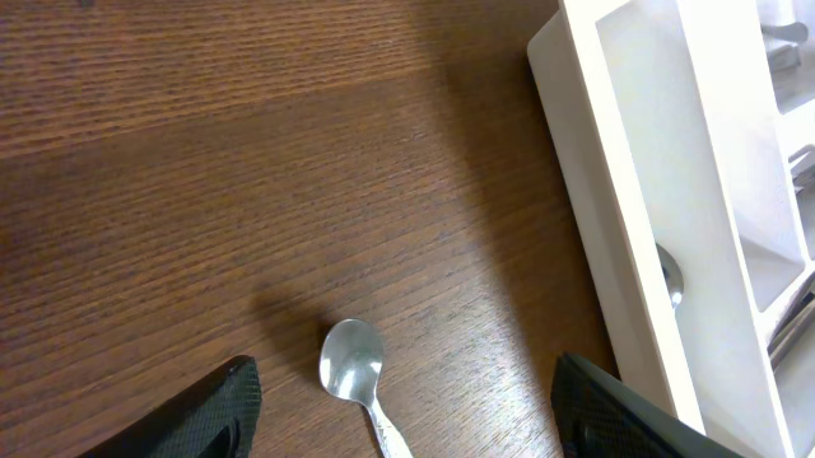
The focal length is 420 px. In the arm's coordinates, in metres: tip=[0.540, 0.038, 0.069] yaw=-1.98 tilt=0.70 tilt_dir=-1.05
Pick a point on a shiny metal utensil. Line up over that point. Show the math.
Shiny metal utensil: pixel (352, 351)
Where the gripper would land: (317, 329)
Offset right in the image ~ 0.014 m
Offset up in the image ~ -0.009 m
Image right, in the arm's axes = (cos(yaw), sin(yaw)) = (cos(-1.98), sin(-1.98)) = (-0.398, -0.917)
Image up, in the arm's axes = (-sin(yaw), cos(yaw)) = (0.917, -0.398)
Move = offset right * image right + offset up * image up = 0.014 * (-0.398, -0.917) + (-0.009) * (0.917, -0.398) = (-0.014, -0.009) m
Goal = tip + move = (0.540, 0.038) + (-0.014, -0.009) = (0.526, 0.029) m
Length of the move = sqrt((-0.014)**2 + (-0.009)**2) = 0.017 m
Already lined up (within 0.02 m)? 0.017 < 0.02, so yes
